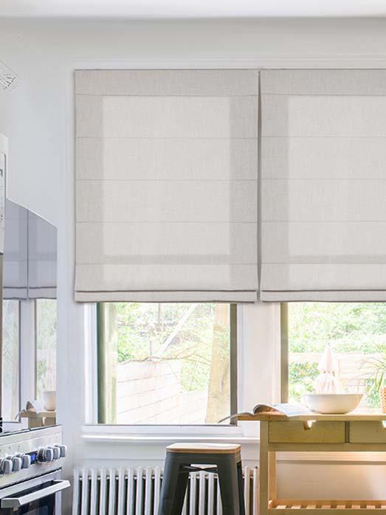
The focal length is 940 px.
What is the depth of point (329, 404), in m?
3.932
